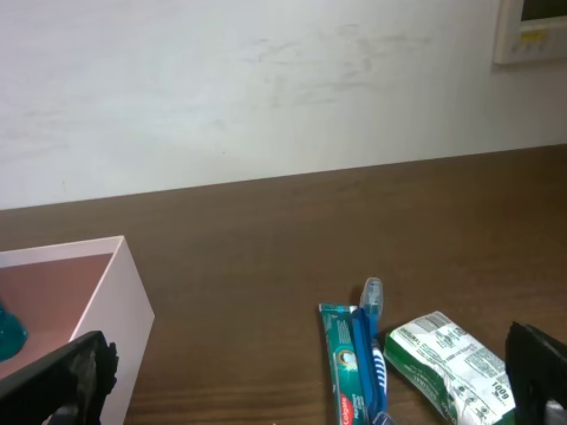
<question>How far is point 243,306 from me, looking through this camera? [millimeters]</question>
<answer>367 mm</answer>
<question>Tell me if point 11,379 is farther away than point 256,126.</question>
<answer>no</answer>
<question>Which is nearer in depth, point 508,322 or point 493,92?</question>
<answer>point 508,322</answer>
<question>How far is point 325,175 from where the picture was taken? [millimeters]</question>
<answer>618 mm</answer>
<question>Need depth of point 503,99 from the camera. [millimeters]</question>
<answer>580 mm</answer>
